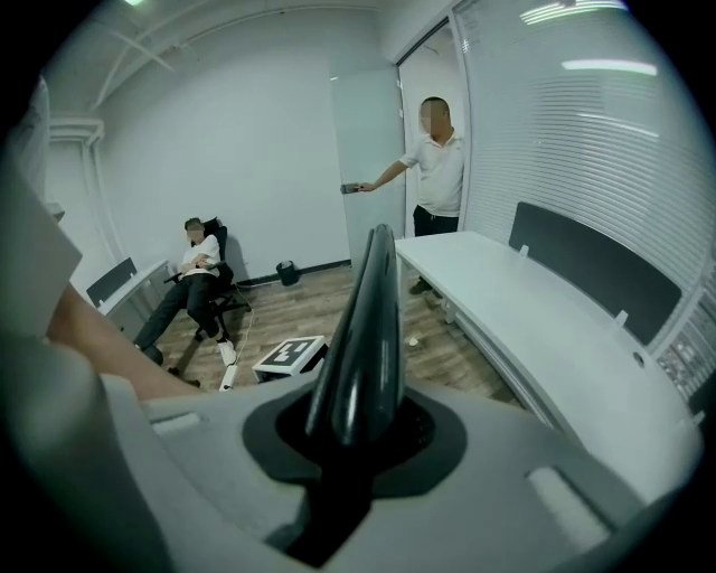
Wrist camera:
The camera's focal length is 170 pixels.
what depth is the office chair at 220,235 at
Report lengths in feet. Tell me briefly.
In camera coordinates, the office chair at 220,235 has a depth of 4.6 ft.
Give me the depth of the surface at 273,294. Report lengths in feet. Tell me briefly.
From the lens, the surface at 273,294 is about 6.0 ft away.
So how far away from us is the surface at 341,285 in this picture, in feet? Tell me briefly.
Measured from the camera, the surface at 341,285 is 6.1 ft away.
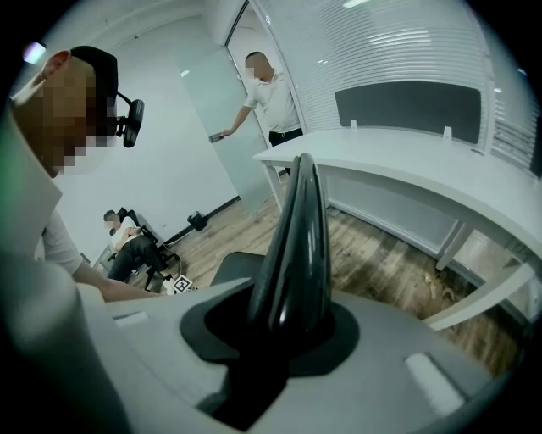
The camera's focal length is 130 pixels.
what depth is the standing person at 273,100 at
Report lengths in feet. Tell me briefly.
In camera coordinates, the standing person at 273,100 has a depth of 2.9 ft.
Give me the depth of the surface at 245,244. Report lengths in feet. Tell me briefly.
From the lens, the surface at 245,244 is about 4.3 ft away.
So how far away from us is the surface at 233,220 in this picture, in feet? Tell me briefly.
Measured from the camera, the surface at 233,220 is 5.6 ft away.
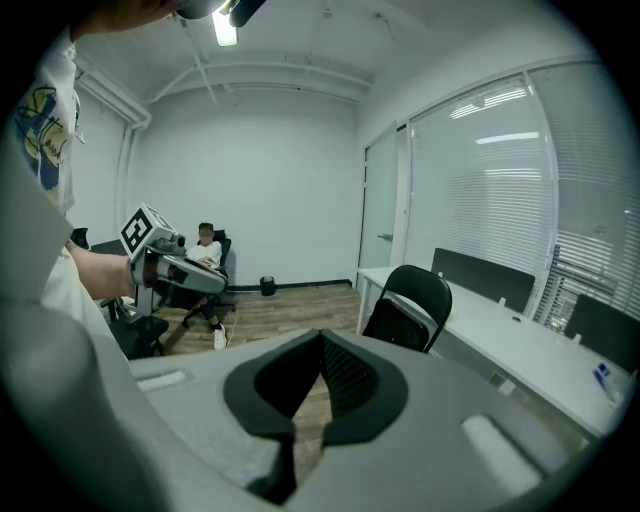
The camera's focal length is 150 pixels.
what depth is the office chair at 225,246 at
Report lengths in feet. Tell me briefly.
In camera coordinates, the office chair at 225,246 has a depth of 5.7 ft.
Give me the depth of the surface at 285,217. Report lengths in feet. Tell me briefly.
From the lens, the surface at 285,217 is about 7.0 ft away.
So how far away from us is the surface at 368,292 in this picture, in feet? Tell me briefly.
Measured from the camera, the surface at 368,292 is 4.1 ft away.
